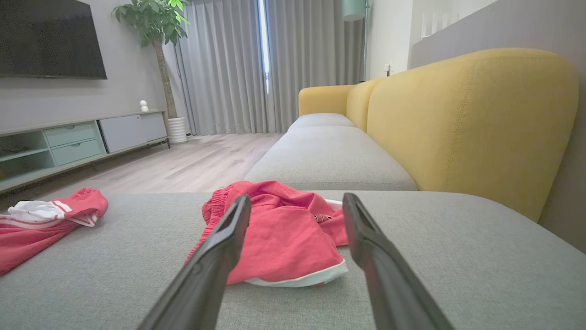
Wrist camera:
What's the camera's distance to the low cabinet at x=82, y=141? About 1.88 m.
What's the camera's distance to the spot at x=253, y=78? About 3.62 m.
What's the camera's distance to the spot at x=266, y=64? About 3.54 m.
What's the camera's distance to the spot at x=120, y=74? About 2.63 m.
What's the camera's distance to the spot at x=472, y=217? About 0.38 m.
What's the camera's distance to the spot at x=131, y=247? About 0.33 m.
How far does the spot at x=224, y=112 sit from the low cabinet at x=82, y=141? It's about 2.25 m.
